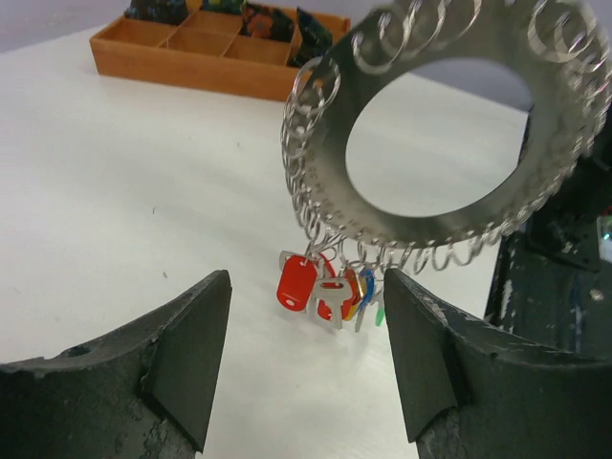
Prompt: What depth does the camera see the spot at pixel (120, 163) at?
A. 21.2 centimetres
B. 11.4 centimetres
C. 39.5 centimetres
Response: C

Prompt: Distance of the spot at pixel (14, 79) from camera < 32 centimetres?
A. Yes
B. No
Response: B

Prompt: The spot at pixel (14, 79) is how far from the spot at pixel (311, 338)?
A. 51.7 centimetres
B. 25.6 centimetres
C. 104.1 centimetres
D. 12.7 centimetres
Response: A

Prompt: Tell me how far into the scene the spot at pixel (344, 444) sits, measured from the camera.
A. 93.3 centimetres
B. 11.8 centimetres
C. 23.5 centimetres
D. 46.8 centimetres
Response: C

